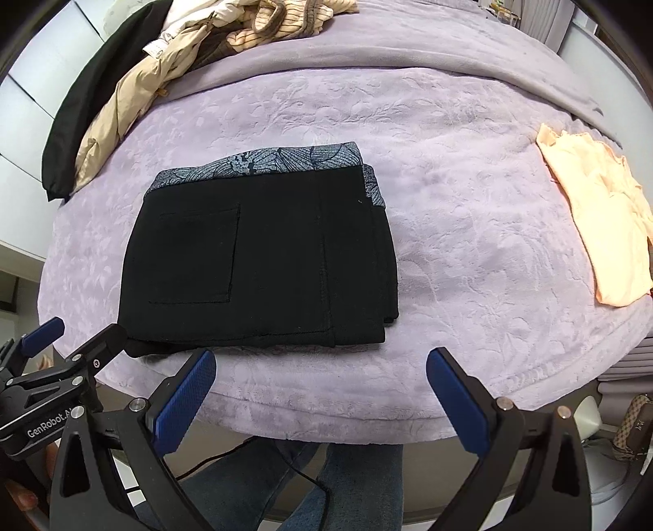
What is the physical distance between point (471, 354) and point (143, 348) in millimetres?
333

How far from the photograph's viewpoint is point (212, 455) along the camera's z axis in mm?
791

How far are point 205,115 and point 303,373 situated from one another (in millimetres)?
452

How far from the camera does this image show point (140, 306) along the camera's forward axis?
0.192 m

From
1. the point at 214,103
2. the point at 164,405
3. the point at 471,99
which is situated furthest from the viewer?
the point at 214,103

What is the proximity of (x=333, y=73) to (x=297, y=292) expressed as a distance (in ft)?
1.330

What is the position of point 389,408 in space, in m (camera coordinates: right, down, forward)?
(0.066, 0.125, 0.212)

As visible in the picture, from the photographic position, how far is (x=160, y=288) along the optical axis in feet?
0.648

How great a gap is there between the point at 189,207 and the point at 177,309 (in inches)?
4.00

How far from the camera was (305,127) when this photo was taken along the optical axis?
0.319 meters

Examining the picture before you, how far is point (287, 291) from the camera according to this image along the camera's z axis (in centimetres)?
20.0

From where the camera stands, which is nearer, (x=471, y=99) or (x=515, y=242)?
(x=515, y=242)

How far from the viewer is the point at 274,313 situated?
19.5 cm

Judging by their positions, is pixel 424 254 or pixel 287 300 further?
pixel 424 254

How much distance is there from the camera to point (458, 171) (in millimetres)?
275

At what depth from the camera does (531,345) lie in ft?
0.668

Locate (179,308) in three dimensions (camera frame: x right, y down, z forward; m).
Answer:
(-0.124, 0.027, 0.195)

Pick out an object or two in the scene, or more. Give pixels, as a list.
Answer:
- peach garment [600,220]
- patterned bag [632,425]
